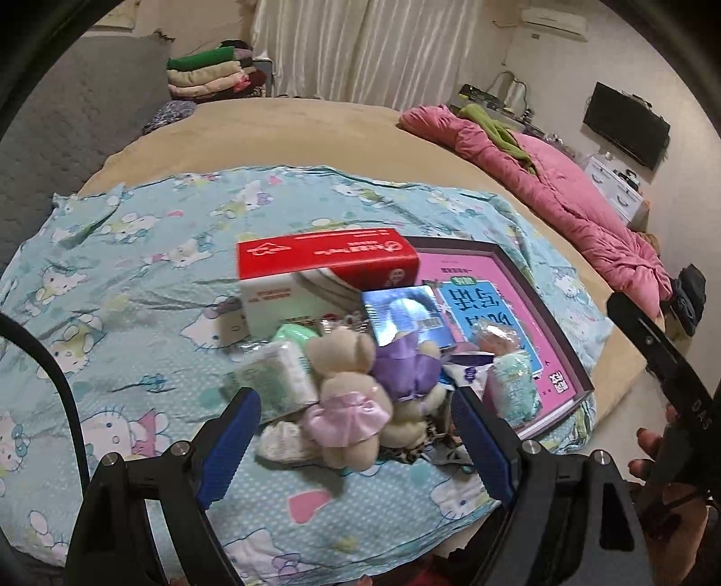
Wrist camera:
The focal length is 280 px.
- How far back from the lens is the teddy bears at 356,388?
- Roughly 188 millimeters from the viewpoint.
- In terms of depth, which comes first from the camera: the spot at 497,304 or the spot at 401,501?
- The spot at 401,501.
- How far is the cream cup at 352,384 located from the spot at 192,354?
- This image doesn't seem to have a cream cup in it.
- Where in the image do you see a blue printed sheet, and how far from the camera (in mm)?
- 135,280, 274 millimeters
